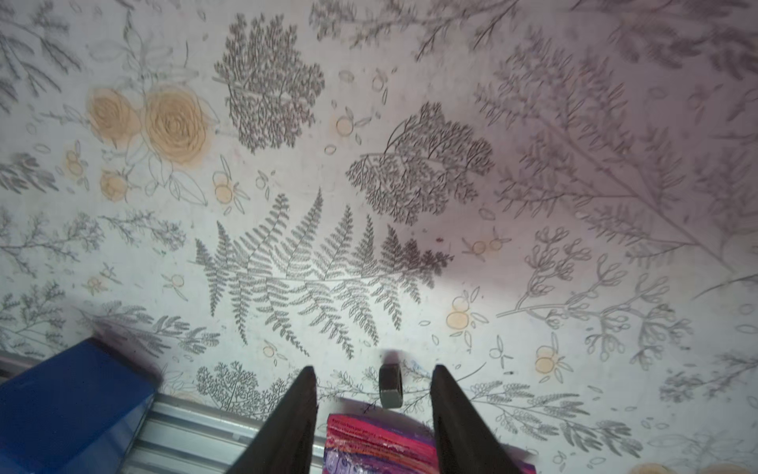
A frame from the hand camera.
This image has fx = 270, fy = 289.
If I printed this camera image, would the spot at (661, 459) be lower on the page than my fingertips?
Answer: Yes.
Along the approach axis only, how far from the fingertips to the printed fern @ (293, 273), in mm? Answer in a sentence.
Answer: Moving straight along its axis, the tool tip reaches the level of the printed fern @ (293, 273) after 75 millimetres.
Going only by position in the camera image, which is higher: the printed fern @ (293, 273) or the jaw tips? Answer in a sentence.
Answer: In the camera image, the printed fern @ (293, 273) appears higher than the jaw tips.
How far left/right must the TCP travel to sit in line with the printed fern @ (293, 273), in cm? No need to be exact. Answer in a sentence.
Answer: For the fingers to line up with the printed fern @ (293, 273), the hand should shift 5 centimetres left.
